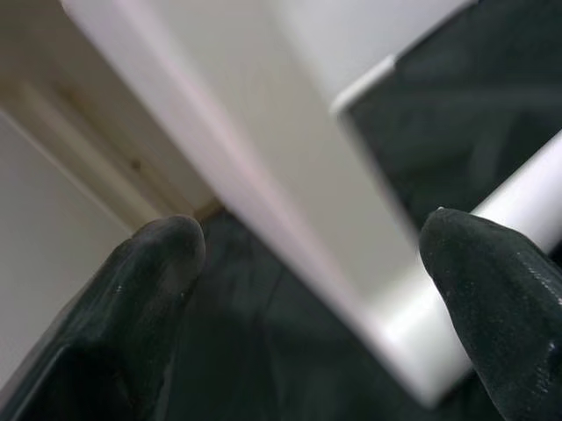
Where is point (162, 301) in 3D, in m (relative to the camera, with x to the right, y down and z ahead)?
(-0.025, 0.019, 0.073)

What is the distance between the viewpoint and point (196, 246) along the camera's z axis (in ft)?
0.309

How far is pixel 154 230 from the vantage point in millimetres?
83

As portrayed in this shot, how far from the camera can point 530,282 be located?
6.2 centimetres

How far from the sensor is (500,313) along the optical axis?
6.8 cm

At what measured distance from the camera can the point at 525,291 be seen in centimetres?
6.2

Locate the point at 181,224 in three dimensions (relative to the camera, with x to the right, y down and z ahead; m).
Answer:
(-0.026, 0.004, 0.091)

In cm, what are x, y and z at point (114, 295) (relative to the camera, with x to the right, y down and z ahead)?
(-3.0, 1.5, 6.3)

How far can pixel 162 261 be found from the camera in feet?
0.255

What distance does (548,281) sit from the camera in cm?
6.1

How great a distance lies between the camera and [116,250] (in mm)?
75

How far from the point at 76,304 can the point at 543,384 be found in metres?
0.081

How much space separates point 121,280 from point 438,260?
76mm

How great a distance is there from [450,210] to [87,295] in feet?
0.285

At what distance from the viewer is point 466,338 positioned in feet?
0.266
